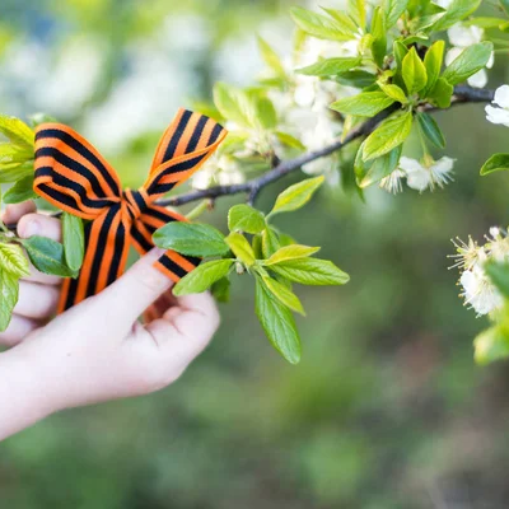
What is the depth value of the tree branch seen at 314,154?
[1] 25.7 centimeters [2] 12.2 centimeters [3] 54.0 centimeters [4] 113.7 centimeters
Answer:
[3] 54.0 centimeters
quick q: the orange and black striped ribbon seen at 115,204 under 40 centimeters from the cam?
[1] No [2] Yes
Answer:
[1] No
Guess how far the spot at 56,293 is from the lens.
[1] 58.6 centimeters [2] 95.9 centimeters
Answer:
[1] 58.6 centimeters
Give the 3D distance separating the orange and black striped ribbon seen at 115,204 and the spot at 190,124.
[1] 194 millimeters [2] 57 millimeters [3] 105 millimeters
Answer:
[2] 57 millimeters
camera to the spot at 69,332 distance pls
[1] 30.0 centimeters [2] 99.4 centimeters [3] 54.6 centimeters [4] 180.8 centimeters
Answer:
[3] 54.6 centimeters
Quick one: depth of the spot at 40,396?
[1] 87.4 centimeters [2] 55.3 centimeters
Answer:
[2] 55.3 centimeters
